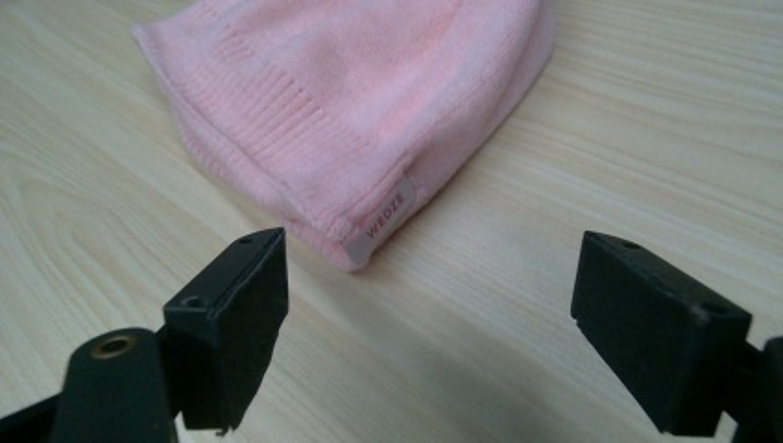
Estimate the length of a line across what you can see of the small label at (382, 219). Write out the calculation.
True span ~ 3.6 cm
Edge pixels: (351, 255), (413, 186)
Span in the image = sqrt((413 - 351)**2 + (255 - 186)**2) = 93 px
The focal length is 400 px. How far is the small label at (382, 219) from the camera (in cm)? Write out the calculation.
Distance = focal length * true span / span in the image = 400 * 3.6 / 93 = 15.5 cm
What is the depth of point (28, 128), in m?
0.23
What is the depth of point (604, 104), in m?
0.18
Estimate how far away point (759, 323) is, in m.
0.13
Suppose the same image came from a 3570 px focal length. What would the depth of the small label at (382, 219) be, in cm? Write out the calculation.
Distance = focal length * true span / span in the image = 3570 * 3.6 / 93 = 138.2 cm
